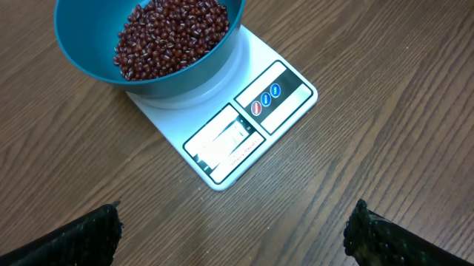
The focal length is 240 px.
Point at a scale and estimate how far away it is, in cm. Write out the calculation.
Pixel: (223, 122)
Edges: (173, 145), (275, 52)
Apparent span = sqrt((275 - 173)^2 + (145 - 52)^2) = 138 px
Physical span: about 15.1 cm
Depth = focal length * physical span / apparent span = 240 * 15.1 / 138 = 26.3 cm
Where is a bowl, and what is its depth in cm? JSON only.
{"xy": [89, 21], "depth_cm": 23.3}
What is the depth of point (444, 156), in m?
0.24
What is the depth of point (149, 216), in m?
0.25
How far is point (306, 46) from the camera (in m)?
0.29
